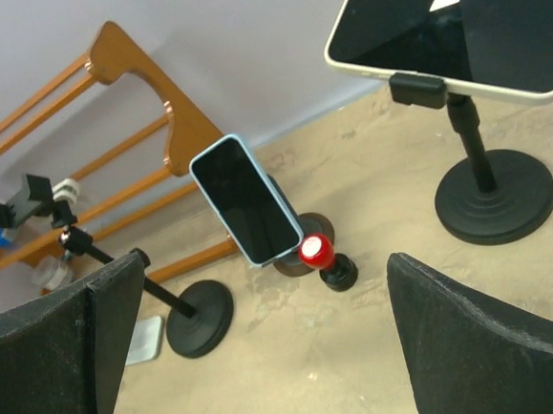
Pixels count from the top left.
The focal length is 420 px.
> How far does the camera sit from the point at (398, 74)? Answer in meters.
0.268 m.
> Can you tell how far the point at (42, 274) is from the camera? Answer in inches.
About 31.1 in from the camera.
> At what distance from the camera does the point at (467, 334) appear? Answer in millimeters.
About 91 mm.
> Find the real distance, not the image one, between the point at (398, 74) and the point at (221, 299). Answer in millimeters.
They're about 385 mm apart.
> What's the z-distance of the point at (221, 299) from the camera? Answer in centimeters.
Estimated at 55.4 cm.
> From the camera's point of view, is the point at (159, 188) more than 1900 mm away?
no
